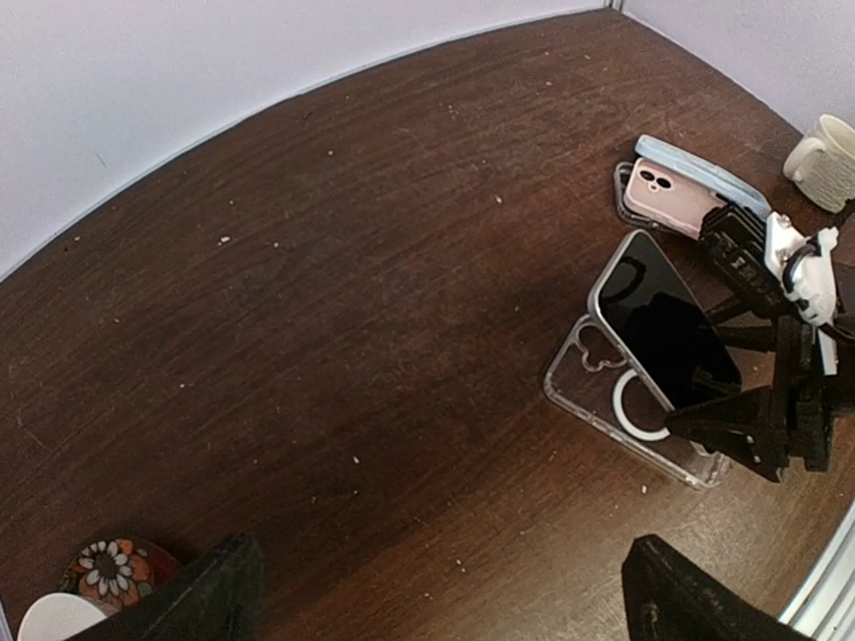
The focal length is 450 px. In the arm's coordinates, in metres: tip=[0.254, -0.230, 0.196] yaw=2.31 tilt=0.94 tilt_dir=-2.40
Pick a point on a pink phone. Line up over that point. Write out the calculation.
Pink phone: at (660, 194)
Going straight down, the gripper lands at: (445, 566)
Gap right in the image: about 0.202 m
Gap up in the image: about 0.300 m
Image right, in the arm's axes = (cos(yaw), sin(yaw)) = (cos(2.31), sin(2.31)) = (-0.674, 0.739)
Image up, in the arm's axes = (-sin(yaw), cos(yaw)) = (-0.739, -0.674)
Move = gap right * image right + gap up * image up = 0.202 * (-0.674, 0.739) + 0.300 * (-0.739, -0.674) = (-0.358, -0.053) m
Goal = tip + move = (0.254, -0.230) + (-0.358, -0.053) = (-0.104, -0.283) m
Length of the move = sqrt((-0.358)^2 + (-0.053)^2) = 0.362 m
Lined up already (within 0.02 m)? 0.362 >= 0.02, so no
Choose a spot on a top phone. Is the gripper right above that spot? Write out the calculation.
Top phone: at (648, 313)
Going straight down, the gripper lands at: (445, 566)
Gap right in the image: about 0.116 m
Gap up in the image: about 0.129 m
Image right, in the arm's axes = (cos(yaw), sin(yaw)) = (cos(2.31), sin(2.31)) = (-0.674, 0.739)
Image up, in the arm's axes = (-sin(yaw), cos(yaw)) = (-0.739, -0.674)
Move = gap right * image right + gap up * image up = 0.116 * (-0.674, 0.739) + 0.129 * (-0.739, -0.674) = (-0.174, -0.001) m
Goal = tip + move = (0.254, -0.230) + (-0.174, -0.001) = (0.080, -0.231) m
Length of the move = sqrt((-0.174)^2 + (-0.001)^2) = 0.174 m
Lined up (within 0.02 m)? 0.174 >= 0.02, so no
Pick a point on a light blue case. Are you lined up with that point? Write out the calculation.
Light blue case: at (651, 147)
Going straight down, the gripper lands at: (445, 566)
Gap right in the image: about 0.206 m
Gap up in the image: about 0.355 m
Image right, in the arm's axes = (cos(yaw), sin(yaw)) = (cos(2.31), sin(2.31)) = (-0.674, 0.739)
Image up, in the arm's axes = (-sin(yaw), cos(yaw)) = (-0.739, -0.674)
Move = gap right * image right + gap up * image up = 0.206 * (-0.674, 0.739) + 0.355 * (-0.739, -0.674) = (-0.401, -0.087) m
Goal = tip + move = (0.254, -0.230) + (-0.401, -0.087) = (-0.147, -0.317) m
Length of the move = sqrt((-0.401)^2 + (-0.087)^2) = 0.410 m
Lined up (within 0.02 m)? 0.410 >= 0.02, so no
